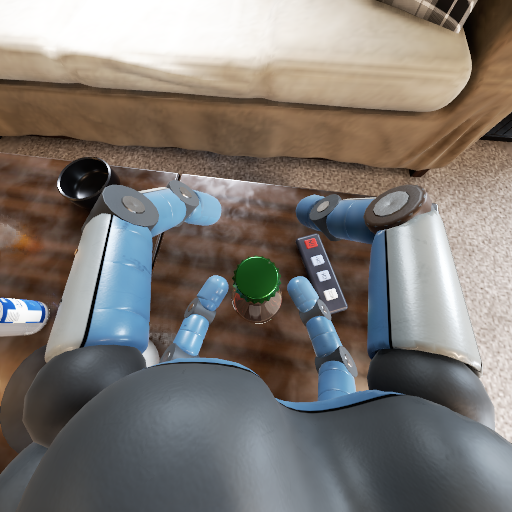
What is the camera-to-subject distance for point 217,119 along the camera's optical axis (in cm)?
74.9

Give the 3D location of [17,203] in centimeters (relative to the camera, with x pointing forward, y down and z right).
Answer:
(41.1, -10.4, -47.1)

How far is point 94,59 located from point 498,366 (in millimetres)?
1624

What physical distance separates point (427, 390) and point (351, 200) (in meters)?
0.083

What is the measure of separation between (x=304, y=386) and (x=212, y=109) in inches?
33.16

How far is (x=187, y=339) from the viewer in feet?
0.513

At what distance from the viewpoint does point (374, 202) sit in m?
0.088

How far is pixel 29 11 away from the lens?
60.8 centimetres

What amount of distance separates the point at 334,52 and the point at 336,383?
29.77 inches

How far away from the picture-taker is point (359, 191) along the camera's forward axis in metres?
0.946

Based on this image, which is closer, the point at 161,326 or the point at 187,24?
the point at 161,326

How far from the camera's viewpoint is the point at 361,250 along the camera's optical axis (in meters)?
0.379

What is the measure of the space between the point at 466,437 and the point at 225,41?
83.4 cm

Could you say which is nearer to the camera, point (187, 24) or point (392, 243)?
point (392, 243)

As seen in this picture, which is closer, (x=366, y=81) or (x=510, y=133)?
(x=366, y=81)

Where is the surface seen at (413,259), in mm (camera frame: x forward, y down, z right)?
(61, 1, 46)

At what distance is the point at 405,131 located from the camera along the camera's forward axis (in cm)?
72.1

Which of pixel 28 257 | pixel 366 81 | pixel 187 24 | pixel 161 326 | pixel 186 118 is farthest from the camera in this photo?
pixel 186 118

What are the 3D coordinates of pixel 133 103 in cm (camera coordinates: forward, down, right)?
(73.5, -53.9, -43.3)

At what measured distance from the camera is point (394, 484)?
0.033m

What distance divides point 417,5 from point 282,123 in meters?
0.434

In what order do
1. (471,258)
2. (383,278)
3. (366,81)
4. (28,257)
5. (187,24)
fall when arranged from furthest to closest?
(471,258)
(187,24)
(366,81)
(28,257)
(383,278)

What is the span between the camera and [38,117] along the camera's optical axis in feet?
2.775
